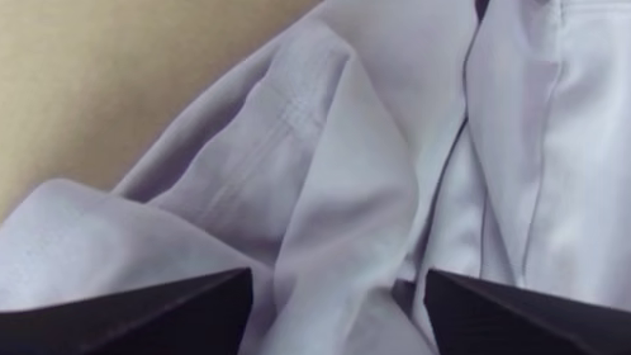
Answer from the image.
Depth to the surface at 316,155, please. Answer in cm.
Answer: 12.9cm
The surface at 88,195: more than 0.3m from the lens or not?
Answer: no
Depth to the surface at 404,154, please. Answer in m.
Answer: 0.135m
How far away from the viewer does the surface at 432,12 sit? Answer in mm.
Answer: 160mm
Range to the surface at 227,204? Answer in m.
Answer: 0.130m
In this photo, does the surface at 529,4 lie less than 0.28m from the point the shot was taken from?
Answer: yes
